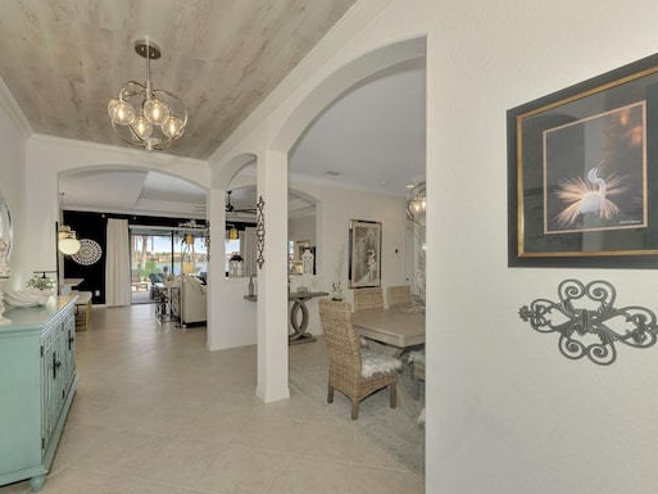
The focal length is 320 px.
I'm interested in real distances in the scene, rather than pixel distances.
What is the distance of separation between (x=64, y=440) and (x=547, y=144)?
3376 millimetres

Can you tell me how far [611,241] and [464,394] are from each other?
0.76 m

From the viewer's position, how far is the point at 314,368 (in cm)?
398

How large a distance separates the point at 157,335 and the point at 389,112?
5228 millimetres

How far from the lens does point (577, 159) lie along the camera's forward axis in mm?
1060

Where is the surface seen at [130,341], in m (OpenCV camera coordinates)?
(-3.32, 1.58, 5.03)

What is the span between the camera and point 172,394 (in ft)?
10.1

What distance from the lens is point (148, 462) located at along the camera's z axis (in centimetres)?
201

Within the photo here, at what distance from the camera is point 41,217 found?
3.44 m

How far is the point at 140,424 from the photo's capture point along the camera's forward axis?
2.48 metres

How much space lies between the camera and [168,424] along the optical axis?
2.51 m

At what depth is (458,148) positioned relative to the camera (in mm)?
1413

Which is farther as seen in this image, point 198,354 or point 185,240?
point 185,240

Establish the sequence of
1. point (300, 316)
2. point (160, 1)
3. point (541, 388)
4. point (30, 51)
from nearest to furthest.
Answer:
point (541, 388), point (160, 1), point (30, 51), point (300, 316)

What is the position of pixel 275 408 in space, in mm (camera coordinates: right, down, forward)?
(-504, 1473, 2856)

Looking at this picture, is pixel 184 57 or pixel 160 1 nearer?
pixel 160 1

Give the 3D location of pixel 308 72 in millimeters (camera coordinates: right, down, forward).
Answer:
(-165, -1268, 2385)

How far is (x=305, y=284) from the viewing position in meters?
5.60

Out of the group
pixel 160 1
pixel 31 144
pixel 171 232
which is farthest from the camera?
pixel 171 232

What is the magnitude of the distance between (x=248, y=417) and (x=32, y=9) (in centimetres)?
314

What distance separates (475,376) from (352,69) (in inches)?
73.0

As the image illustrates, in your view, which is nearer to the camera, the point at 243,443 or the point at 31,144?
the point at 243,443

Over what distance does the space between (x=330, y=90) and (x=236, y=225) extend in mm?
8953
